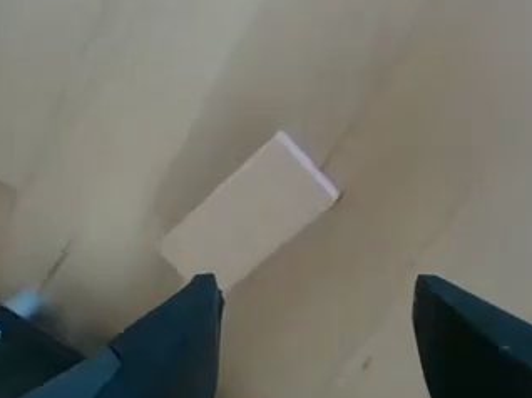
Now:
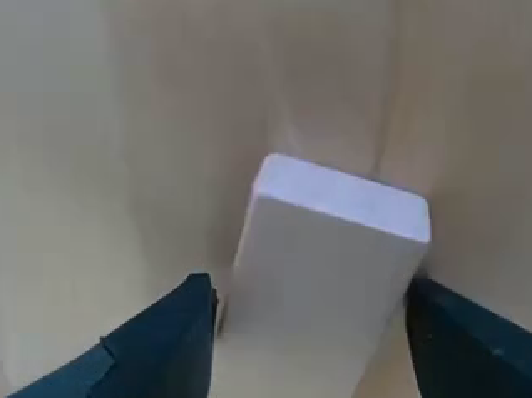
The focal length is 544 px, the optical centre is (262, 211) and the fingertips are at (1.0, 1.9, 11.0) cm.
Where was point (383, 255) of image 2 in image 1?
[313, 198]
